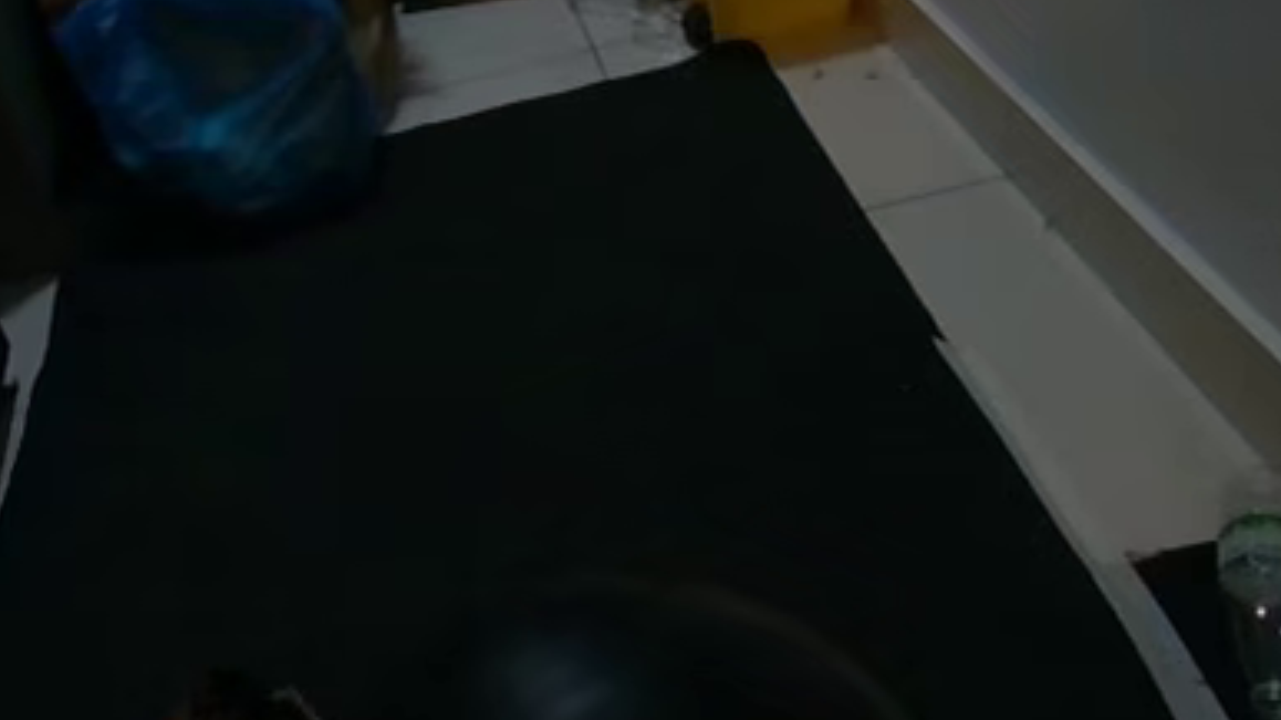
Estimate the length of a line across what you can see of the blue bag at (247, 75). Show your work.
Physical span ≈ 30.3 cm
Opposite edges: (109, 144), (344, 27)
Apparent span = √((344 − 109)² + (144 − 27)²) = 263 px
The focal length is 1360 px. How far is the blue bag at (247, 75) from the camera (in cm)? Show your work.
Distance from the camera = focal length × physical span / apparent span = 1360 × 30.3 / 263 = 156.7 cm
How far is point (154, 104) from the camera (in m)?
1.531
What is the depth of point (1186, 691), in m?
0.881
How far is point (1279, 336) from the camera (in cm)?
96.6
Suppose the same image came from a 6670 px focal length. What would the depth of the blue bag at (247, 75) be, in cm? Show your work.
Distance from the camera = focal length × physical span / apparent span = 6670 × 30.3 / 263 = 768.4 cm
